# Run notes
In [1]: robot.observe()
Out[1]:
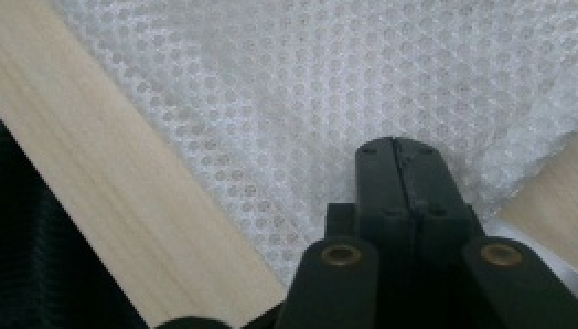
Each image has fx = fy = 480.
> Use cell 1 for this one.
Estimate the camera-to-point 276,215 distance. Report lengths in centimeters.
10 cm.
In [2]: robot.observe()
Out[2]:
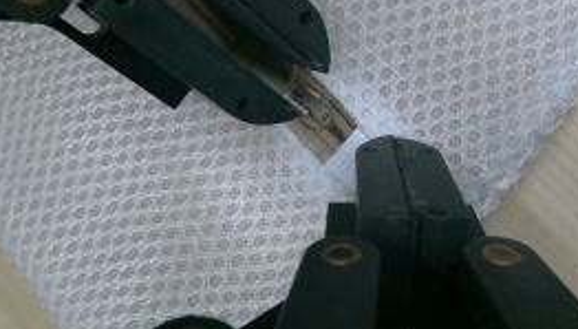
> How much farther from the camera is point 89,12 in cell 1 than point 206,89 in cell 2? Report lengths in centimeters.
2 cm.
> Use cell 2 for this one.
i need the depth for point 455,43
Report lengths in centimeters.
11 cm.
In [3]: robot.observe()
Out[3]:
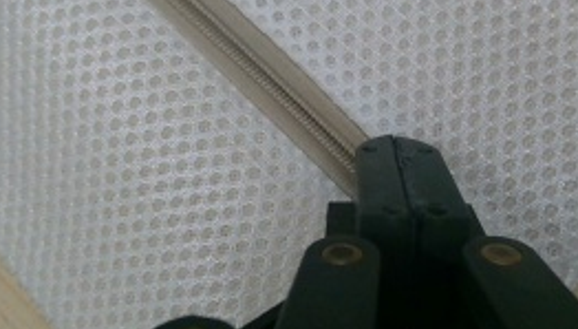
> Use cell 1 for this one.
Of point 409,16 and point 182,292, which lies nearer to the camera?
Point 409,16.
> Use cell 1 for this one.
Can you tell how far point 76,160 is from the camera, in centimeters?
13 cm.
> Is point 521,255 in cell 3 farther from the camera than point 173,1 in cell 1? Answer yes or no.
No.
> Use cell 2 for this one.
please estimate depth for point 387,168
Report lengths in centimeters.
8 cm.
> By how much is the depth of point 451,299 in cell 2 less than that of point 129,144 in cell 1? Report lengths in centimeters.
6 cm.
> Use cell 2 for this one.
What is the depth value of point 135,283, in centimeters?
12 cm.
